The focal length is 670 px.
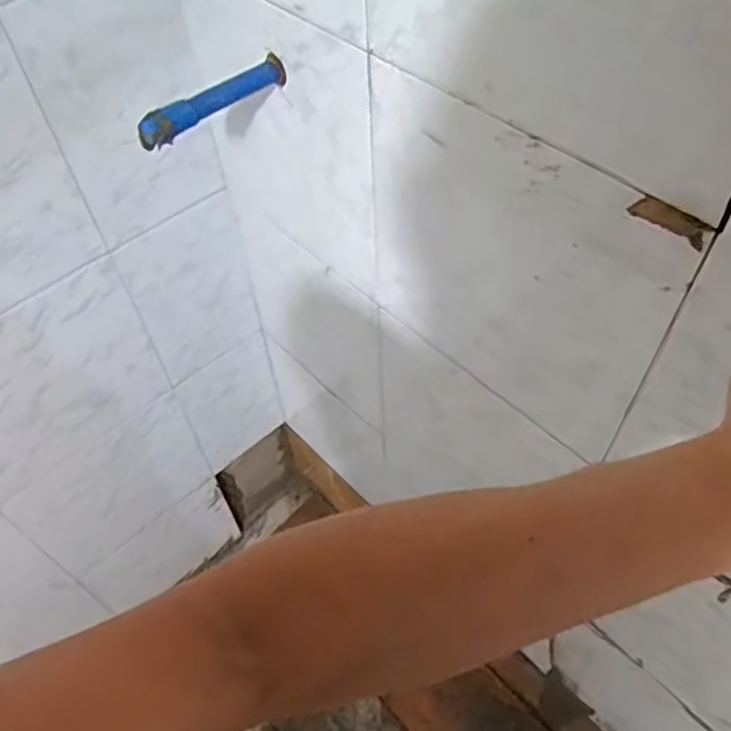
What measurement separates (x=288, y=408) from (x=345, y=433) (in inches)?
7.26

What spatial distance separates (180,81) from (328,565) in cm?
69.2

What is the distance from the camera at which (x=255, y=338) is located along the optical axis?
3.913 feet

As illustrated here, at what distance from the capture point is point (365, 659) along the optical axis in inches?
11.78

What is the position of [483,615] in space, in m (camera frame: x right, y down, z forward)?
(0.052, 0.110, 0.295)

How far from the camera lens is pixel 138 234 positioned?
89.1 cm

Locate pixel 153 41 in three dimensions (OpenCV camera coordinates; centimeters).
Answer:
(-23.7, -36.2, 74.7)

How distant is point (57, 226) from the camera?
32.17 inches

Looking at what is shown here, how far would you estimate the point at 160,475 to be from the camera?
1.218 meters

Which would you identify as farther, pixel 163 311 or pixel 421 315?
pixel 163 311

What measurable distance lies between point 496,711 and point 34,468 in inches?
36.90

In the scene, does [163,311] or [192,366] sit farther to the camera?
[192,366]

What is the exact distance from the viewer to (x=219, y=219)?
0.970 m

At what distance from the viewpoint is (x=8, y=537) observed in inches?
41.13

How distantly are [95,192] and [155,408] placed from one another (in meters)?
0.422

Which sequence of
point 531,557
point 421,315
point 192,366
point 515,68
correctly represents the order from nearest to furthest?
point 531,557, point 515,68, point 421,315, point 192,366

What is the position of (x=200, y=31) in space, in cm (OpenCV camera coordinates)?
(-18.8, -38.1, 76.2)

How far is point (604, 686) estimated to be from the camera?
940mm

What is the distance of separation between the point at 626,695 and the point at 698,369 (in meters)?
0.647

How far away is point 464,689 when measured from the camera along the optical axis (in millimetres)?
1310

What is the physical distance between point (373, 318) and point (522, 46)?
423 millimetres

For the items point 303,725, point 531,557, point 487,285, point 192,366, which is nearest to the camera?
point 531,557

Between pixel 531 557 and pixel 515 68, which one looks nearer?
pixel 531 557
